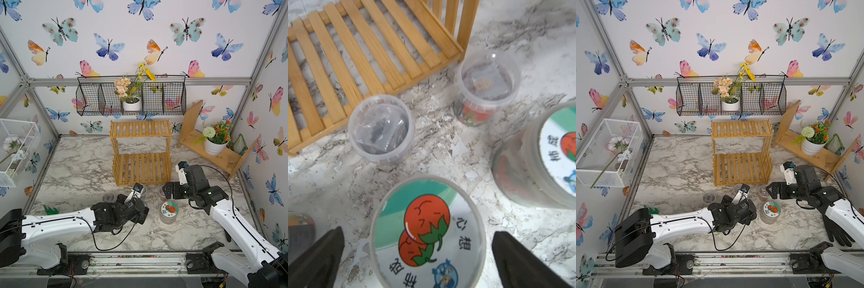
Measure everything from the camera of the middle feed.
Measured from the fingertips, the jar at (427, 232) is 1.3 cm away.
